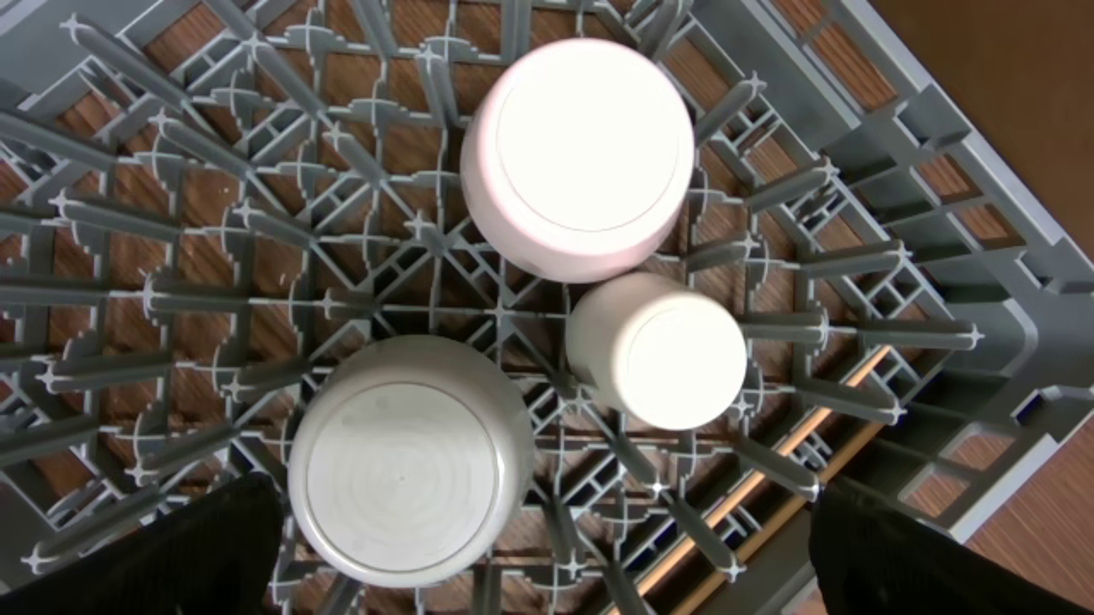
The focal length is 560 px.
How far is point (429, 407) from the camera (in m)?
0.237
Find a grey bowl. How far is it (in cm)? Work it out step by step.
Location: (412, 484)
Edges: (331, 566), (486, 359)
Span in pixels = √((486 - 331)² + (566 - 359)²) = 259 px
Real span ≈ 11.1 cm
Distance = focal length · real span / span in pixels = 560 · 11.1 / 259 = 24.0 cm
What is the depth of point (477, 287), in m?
0.319
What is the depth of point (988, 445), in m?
0.359
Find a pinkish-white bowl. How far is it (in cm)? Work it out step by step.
Location: (580, 158)
Edges: (523, 269), (634, 49)
Span in pixels = √((634 - 523)² + (269 - 49)²) = 246 px
Real span ≈ 11.2 cm
Distance = focal length · real span / span in pixels = 560 · 11.2 / 246 = 25.5 cm
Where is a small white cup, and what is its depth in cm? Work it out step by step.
Location: (658, 349)
Edges: (626, 413), (685, 288)
Span in pixels = √((685 - 626)² + (413 - 288)²) = 138 px
Real span ≈ 5.6 cm
Distance = focal length · real span / span in pixels = 560 · 5.6 / 138 = 22.7 cm
